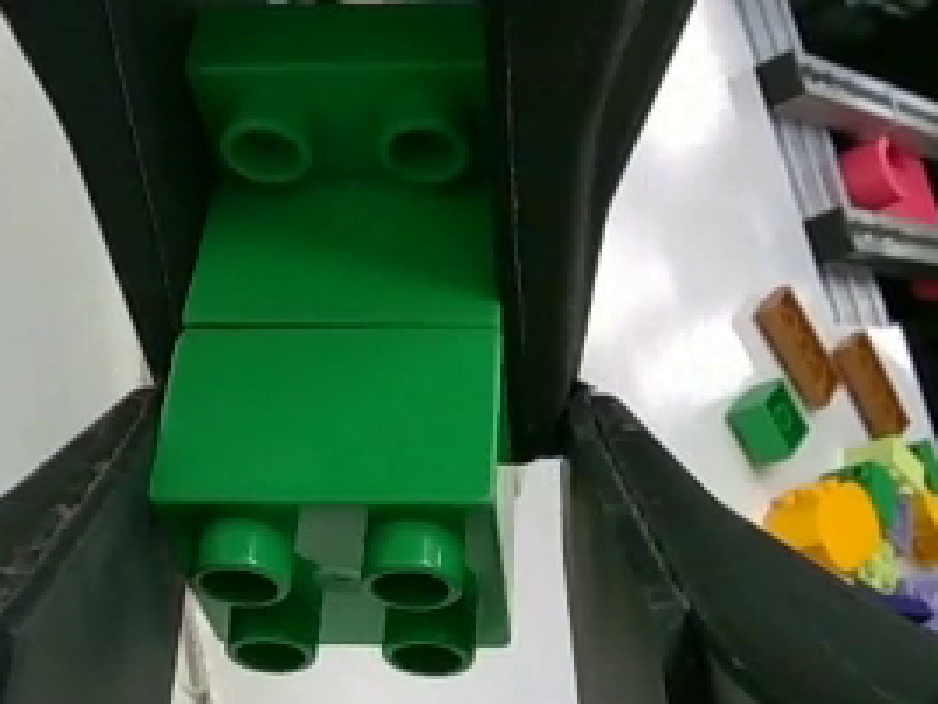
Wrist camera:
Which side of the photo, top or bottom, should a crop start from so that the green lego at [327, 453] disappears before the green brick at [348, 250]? Bottom
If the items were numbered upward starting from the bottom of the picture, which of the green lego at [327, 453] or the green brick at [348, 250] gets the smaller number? The green lego
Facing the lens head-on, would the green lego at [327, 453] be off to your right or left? Right
